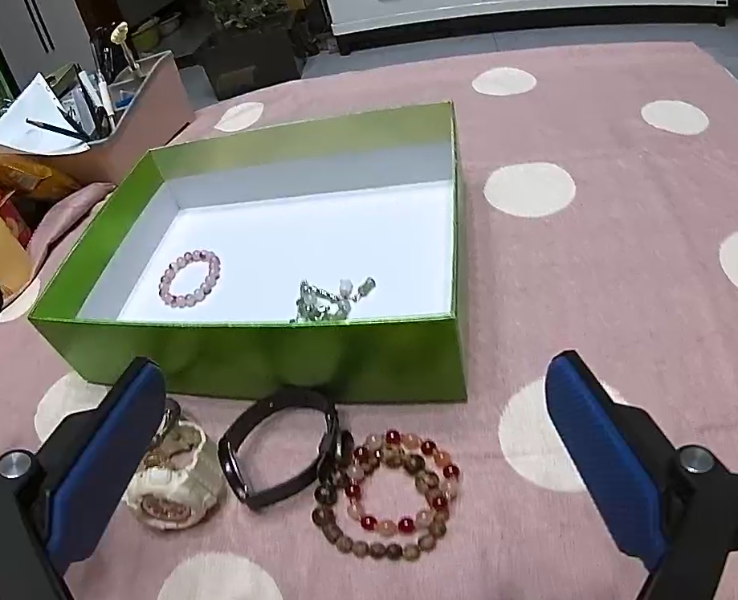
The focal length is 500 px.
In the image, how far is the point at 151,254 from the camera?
1.353 ft

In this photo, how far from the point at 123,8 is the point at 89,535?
11.251 feet

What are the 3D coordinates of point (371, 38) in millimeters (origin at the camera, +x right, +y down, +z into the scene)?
(13, -1034, 1779)

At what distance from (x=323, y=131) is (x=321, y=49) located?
1784 millimetres

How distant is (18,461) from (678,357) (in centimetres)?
29.3

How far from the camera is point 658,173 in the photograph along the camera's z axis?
343 millimetres

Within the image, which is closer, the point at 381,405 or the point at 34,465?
the point at 34,465

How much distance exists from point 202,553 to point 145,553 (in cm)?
3.7

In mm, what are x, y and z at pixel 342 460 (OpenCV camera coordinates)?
(-13, 83, 244)

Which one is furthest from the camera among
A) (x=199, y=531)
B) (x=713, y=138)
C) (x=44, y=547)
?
(x=713, y=138)

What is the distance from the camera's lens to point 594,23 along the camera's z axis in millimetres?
1575

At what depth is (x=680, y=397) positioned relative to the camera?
22.7 cm

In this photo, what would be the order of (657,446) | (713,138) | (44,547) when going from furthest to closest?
(713,138)
(657,446)
(44,547)

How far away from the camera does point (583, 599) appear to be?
0.581 ft

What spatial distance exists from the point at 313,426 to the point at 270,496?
2.14 inches

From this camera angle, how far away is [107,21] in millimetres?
2172

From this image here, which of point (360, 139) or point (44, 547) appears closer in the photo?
point (44, 547)

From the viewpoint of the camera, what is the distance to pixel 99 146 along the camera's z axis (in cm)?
48.1

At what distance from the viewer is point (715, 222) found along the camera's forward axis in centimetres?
29.5

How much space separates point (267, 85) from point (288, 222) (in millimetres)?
1617

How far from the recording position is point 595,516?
20.2cm

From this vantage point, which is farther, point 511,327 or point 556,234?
point 556,234

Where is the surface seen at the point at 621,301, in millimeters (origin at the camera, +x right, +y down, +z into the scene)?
(156, 6, 278)
